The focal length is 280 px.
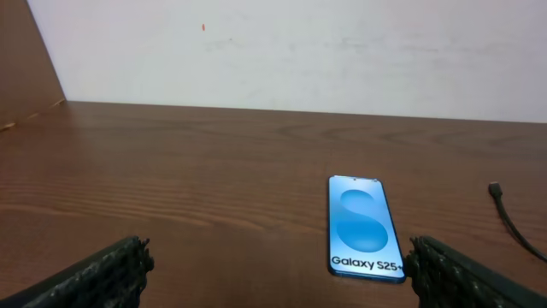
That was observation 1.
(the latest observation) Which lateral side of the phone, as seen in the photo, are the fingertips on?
Left
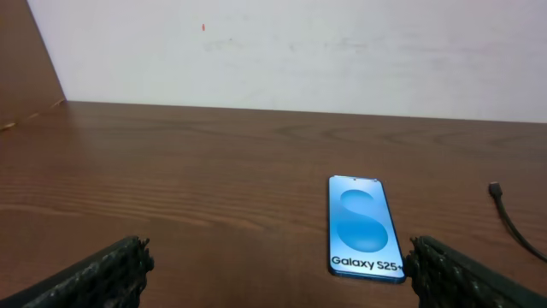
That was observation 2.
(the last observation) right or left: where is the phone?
Right
